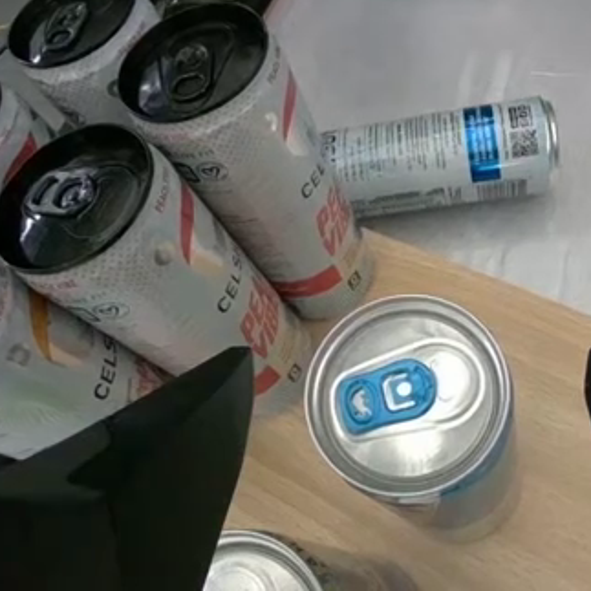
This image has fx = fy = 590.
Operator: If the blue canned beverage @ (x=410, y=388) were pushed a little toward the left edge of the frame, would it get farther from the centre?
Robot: No
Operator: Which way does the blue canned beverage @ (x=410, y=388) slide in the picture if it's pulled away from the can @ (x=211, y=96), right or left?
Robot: Right
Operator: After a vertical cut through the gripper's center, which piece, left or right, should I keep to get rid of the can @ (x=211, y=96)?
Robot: Right
